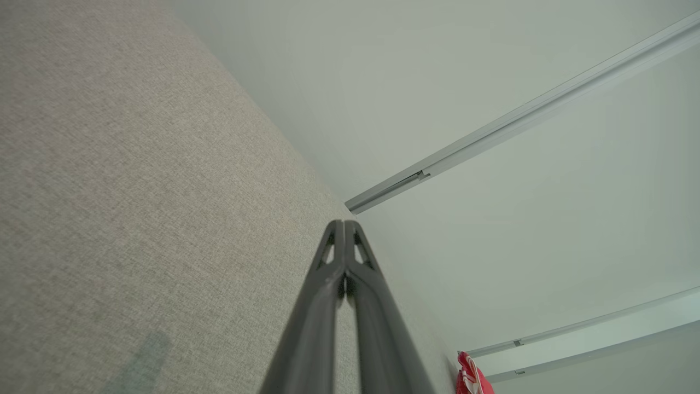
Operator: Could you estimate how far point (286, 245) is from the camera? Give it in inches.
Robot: 11.0
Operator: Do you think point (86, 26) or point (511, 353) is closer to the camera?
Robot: point (86, 26)
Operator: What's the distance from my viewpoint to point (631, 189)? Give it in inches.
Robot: 31.3
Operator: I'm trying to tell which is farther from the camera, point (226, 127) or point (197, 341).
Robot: point (226, 127)
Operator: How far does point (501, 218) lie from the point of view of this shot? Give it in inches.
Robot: 34.3
